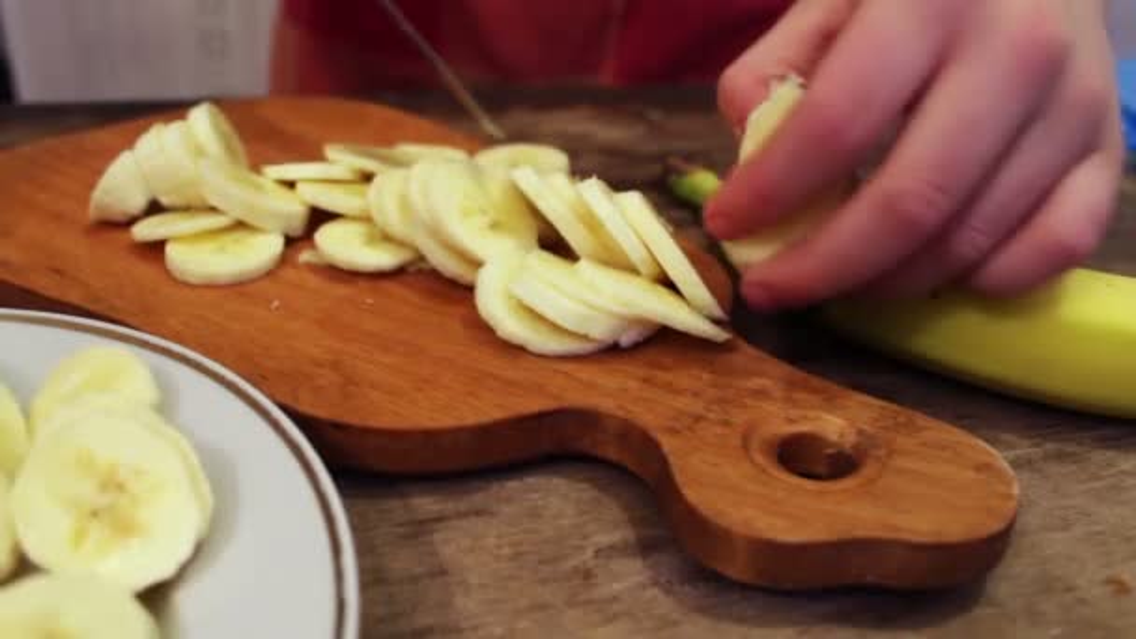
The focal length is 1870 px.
Between the pile of banana slice at (421, 221) and the banana slice at (107, 503), the one closer to the camera is the banana slice.
From the camera, the spot at (1043, 70) is more distant than the spot at (178, 529) by 6.3cm.
Measured from the camera, the spot at (852, 542) is 37.1cm away.
Looking through the camera, the hole in cutting board at (815, 456) is about 40.3cm away.
In this image, the depth of the spot at (486, 505) is roughly 39.9cm.
Straight-line distance, the hole in cutting board at (815, 456) to the pile of banana slice at (421, 221): 11.4cm.
